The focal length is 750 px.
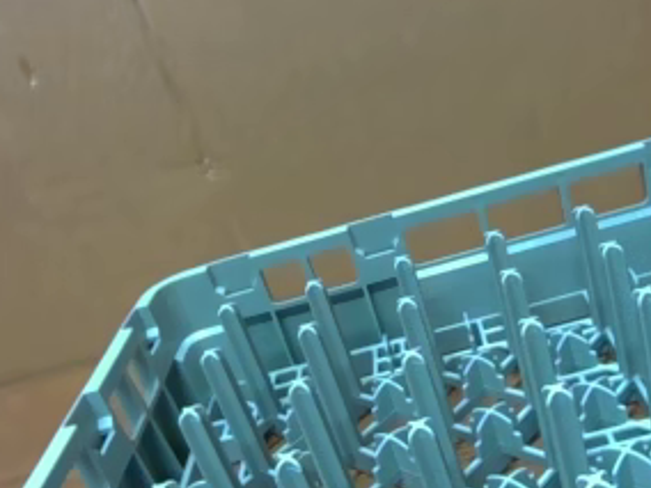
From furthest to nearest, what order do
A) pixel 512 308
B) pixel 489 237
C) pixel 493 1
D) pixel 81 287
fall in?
pixel 81 287 > pixel 493 1 > pixel 489 237 > pixel 512 308

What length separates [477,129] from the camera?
1.911 feet

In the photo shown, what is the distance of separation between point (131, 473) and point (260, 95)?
31.4cm

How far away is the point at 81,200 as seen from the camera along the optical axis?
24.73 inches

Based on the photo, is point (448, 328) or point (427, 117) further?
point (427, 117)

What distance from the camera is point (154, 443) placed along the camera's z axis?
16.28 inches

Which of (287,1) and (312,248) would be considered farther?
(287,1)

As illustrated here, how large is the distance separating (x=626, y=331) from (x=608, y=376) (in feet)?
0.093

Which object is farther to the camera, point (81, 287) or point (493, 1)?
point (81, 287)

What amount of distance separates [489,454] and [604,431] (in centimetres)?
6.0

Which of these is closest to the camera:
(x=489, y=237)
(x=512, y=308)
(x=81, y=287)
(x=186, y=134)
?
(x=512, y=308)

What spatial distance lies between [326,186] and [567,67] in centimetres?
20.8

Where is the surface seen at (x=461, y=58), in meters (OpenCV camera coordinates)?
(0.104, -0.140, 0.564)

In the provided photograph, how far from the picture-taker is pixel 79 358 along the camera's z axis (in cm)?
68.4

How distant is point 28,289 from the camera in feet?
2.174

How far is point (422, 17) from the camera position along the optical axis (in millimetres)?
555

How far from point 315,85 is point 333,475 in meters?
0.323

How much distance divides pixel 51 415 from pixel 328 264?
273mm

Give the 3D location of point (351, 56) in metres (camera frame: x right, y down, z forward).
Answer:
(0.021, -0.141, 0.570)

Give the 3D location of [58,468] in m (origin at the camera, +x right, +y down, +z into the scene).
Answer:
(-0.112, 0.095, 0.319)

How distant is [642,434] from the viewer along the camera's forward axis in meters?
0.359

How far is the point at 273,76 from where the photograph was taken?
22.80 inches

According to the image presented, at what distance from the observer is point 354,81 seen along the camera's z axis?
57.6 centimetres
